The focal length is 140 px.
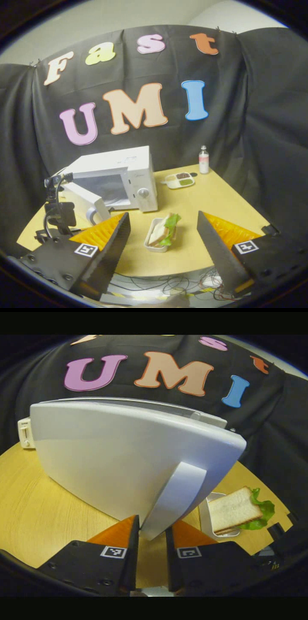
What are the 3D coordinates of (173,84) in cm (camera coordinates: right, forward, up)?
(11.2, 72.2, 47.4)

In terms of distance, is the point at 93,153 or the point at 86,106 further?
the point at 93,153

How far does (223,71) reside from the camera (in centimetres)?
68.0

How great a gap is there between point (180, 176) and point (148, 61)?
0.843 meters

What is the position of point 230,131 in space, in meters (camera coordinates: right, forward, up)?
(0.548, 0.866, 0.191)

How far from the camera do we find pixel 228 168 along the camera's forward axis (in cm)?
97.9

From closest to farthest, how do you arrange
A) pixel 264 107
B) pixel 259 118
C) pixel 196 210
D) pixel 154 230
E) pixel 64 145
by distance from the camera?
pixel 154 230
pixel 196 210
pixel 264 107
pixel 259 118
pixel 64 145

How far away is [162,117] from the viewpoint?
2.630 ft

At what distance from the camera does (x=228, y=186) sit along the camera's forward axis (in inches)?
24.79

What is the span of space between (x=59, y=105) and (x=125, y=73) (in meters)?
0.519

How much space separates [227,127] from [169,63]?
62.5cm

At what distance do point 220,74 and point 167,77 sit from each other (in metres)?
0.369

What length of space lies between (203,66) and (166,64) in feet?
0.789

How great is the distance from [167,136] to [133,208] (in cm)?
52.2

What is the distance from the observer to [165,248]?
1.082ft

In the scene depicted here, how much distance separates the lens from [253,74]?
60.7 cm

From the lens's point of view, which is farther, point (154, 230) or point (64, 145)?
point (64, 145)

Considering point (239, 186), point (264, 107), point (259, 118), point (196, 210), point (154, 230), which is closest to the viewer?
point (154, 230)

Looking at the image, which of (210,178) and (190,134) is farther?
(190,134)

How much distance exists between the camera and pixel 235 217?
416 mm

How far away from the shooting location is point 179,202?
1.942 ft

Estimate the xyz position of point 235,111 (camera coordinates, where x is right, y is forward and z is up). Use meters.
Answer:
(0.568, 0.798, 0.345)

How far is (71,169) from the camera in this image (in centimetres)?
55.9
